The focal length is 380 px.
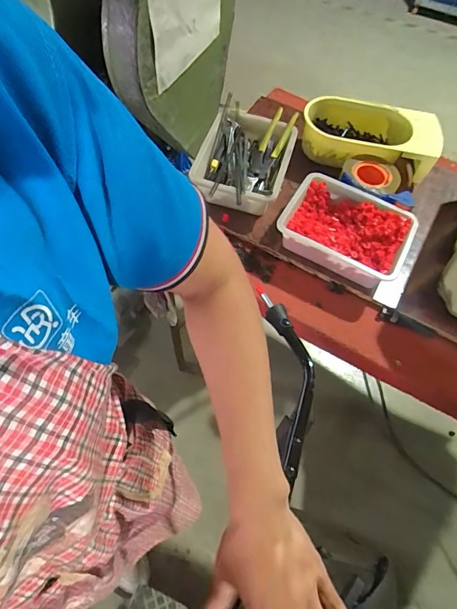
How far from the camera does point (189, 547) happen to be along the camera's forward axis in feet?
3.85

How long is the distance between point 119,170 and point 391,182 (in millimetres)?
702

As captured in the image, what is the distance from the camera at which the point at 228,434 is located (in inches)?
13.60

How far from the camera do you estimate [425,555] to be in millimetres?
1227

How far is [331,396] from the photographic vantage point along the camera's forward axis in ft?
4.63

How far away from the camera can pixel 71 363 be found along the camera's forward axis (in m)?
0.22

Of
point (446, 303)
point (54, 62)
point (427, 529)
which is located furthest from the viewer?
point (427, 529)

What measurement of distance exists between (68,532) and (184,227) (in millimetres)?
243

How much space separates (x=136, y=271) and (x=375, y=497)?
1.35 m

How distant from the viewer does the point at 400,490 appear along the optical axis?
1.30m

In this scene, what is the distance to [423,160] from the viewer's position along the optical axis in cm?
79.1

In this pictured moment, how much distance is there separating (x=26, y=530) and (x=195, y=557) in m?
1.13

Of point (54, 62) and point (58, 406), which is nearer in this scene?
point (54, 62)

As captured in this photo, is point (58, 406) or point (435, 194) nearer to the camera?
point (58, 406)

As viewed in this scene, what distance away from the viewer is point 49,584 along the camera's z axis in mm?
359

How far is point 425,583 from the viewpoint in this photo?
1193mm

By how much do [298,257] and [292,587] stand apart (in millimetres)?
548

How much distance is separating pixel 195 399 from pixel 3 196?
1.28m

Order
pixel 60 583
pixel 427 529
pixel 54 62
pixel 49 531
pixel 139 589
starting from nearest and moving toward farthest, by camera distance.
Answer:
1. pixel 54 62
2. pixel 49 531
3. pixel 60 583
4. pixel 139 589
5. pixel 427 529

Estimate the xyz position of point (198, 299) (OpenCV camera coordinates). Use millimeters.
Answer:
(-28, -5, 362)

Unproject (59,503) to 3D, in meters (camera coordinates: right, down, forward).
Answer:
(-0.116, 0.136, 0.261)

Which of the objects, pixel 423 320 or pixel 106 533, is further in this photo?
pixel 423 320

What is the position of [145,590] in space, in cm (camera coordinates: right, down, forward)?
(-22.6, 77.5, 103.5)
